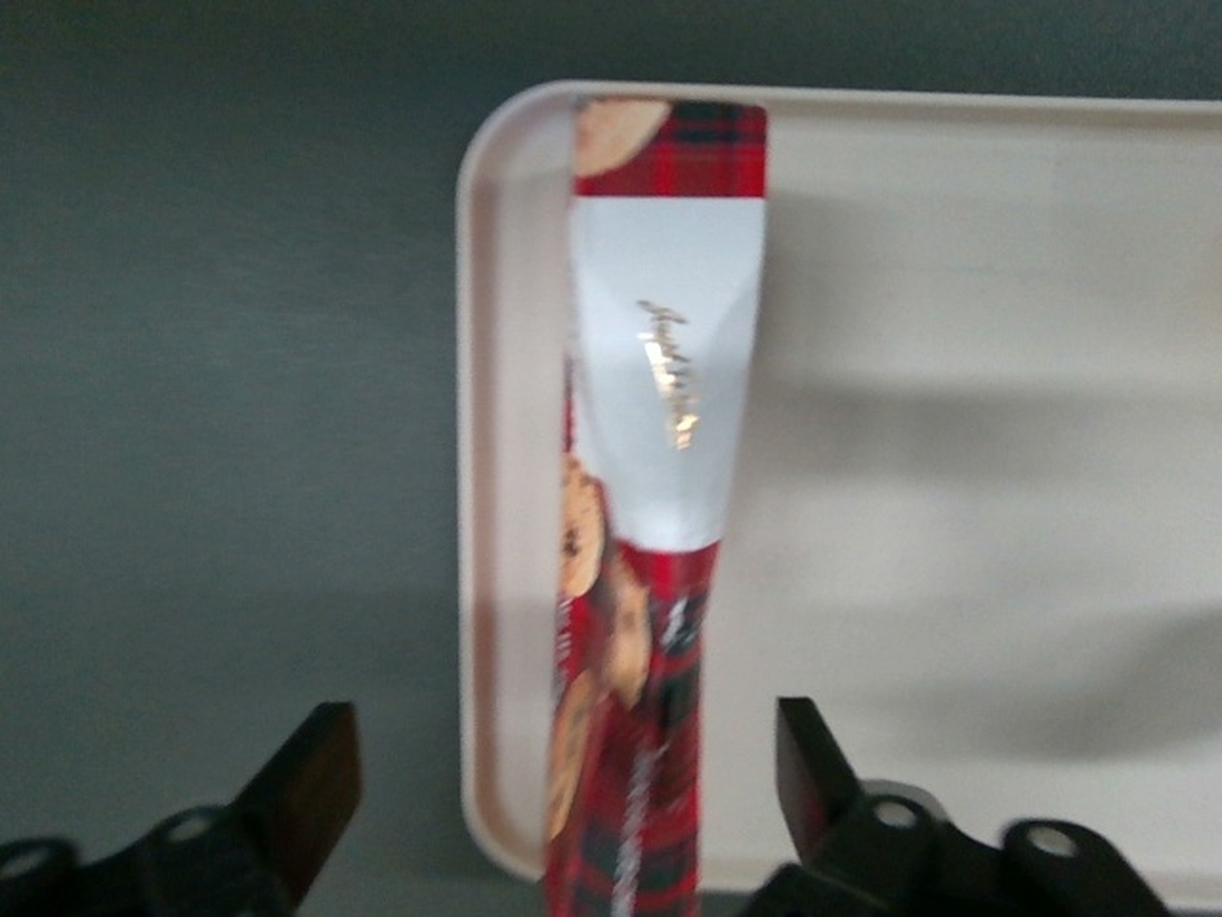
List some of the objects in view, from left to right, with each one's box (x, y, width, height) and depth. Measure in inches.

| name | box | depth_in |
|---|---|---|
| white plastic tray | [458, 84, 764, 822] | 9.7 |
| red plaid cookie package | [544, 97, 222, 820] | 5.9 |

